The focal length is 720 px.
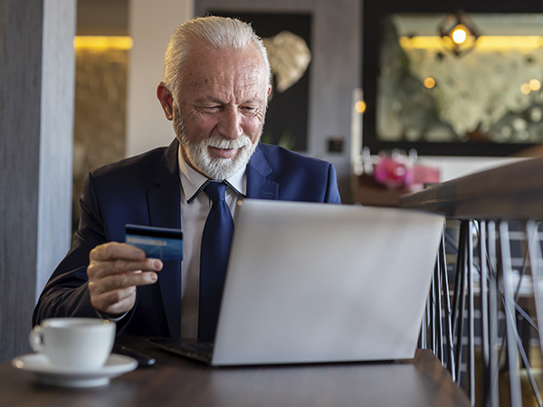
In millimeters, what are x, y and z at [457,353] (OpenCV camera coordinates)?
(324, 261, 1249)

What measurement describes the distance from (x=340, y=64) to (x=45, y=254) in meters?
3.53

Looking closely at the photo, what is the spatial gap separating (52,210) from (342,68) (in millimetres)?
3435

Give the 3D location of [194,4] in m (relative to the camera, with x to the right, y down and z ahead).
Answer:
(-0.59, -1.51, 5.48)

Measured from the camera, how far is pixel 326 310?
2.94 ft

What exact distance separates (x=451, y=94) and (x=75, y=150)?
3.77m

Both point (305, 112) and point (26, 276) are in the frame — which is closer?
point (26, 276)

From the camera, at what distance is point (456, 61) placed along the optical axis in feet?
18.0

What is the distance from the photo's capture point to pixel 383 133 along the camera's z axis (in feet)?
18.3

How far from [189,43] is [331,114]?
3.95 metres

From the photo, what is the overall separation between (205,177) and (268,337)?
2.09 feet

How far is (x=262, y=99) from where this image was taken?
4.93 ft

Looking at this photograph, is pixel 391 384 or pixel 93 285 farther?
pixel 93 285

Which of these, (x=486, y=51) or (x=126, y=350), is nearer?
(x=126, y=350)

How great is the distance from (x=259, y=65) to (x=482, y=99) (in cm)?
433

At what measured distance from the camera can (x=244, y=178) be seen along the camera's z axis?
154cm

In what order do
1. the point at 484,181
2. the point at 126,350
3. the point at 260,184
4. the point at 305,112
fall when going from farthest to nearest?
the point at 305,112
the point at 260,184
the point at 126,350
the point at 484,181

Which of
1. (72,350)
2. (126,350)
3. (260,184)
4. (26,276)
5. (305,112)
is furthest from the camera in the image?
(305,112)

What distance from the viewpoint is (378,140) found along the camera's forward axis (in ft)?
18.3

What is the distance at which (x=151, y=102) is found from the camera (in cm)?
530

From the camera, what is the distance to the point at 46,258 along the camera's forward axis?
2.28 metres

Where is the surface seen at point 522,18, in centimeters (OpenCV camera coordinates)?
(192, -141, 546)

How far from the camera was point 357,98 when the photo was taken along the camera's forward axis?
5377 mm
